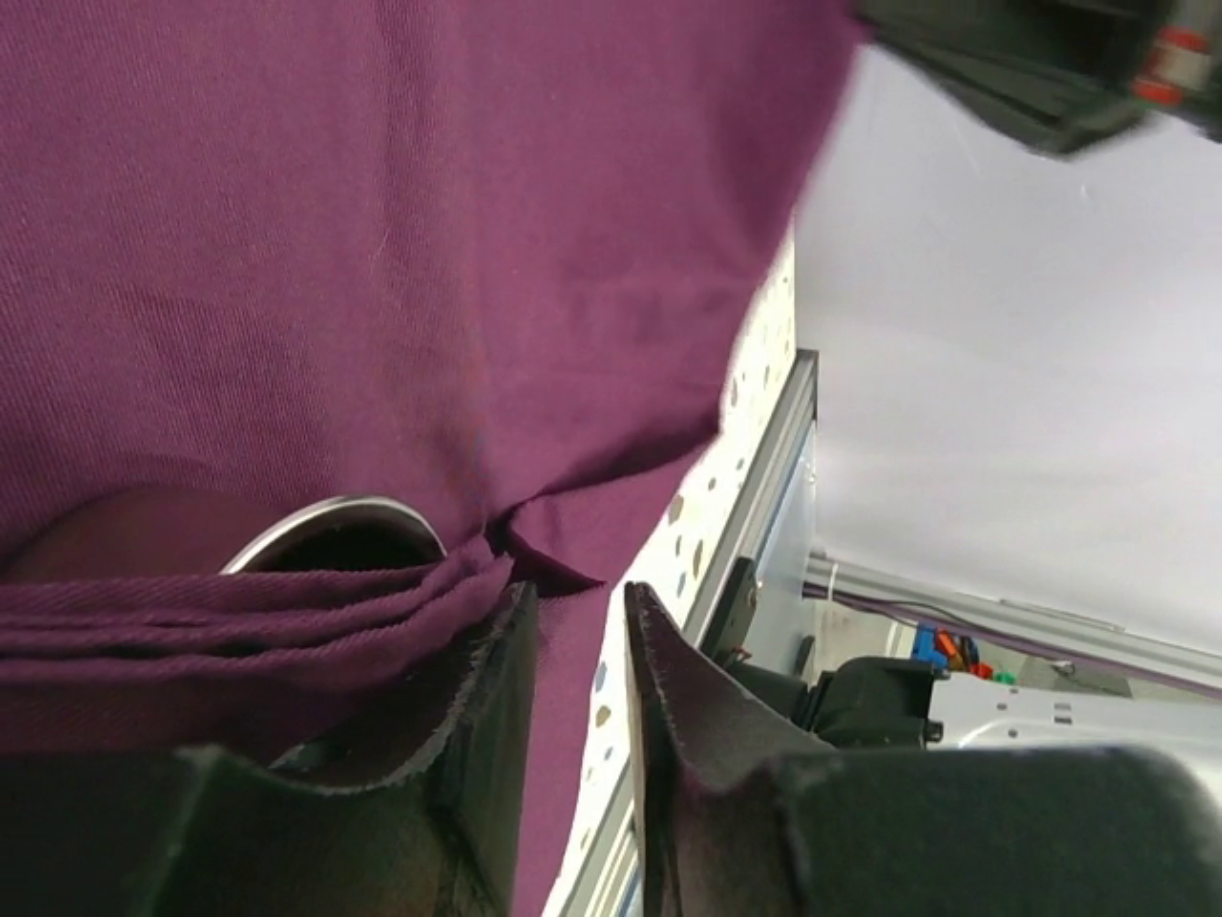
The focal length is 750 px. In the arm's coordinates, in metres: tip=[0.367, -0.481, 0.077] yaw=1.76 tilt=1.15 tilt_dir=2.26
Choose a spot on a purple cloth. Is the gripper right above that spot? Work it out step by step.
Purple cloth: at (426, 253)
Where the gripper would land: (359, 524)
Offset right in the image ≈ 0.029 m
Offset up in the image ≈ 0.059 m
Image right, in the arm's axes = (cos(yaw), sin(yaw)) = (cos(1.76), sin(1.76)) = (-0.188, 0.982)
Image up, in the arm's axes = (-sin(yaw), cos(yaw)) = (-0.982, -0.188)
Move = offset right × image right + offset up × image up = 0.029 × (-0.188, 0.982) + 0.059 × (-0.982, -0.188) = (-0.063, 0.017) m
New position = tip + move = (0.367, -0.481) + (-0.063, 0.017) = (0.304, -0.464) m
Distance to move = √((-0.063)² + 0.017²) = 0.065 m
Lined up (within 0.02 m)? 0.065 ≥ 0.02, so no
